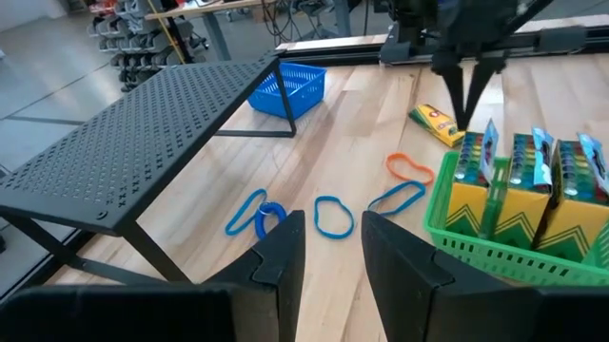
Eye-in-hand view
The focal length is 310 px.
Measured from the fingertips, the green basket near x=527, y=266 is 8.6in away.
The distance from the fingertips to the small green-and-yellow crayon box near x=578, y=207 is 8.0in.
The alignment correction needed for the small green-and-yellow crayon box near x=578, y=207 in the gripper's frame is 6.9in to the right and 1.5in down.
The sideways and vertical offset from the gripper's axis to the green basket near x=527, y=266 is 6.5in to the right and 3.8in down.
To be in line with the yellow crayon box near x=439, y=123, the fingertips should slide 7.0in to the right.
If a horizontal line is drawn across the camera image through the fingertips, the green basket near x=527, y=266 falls below it.
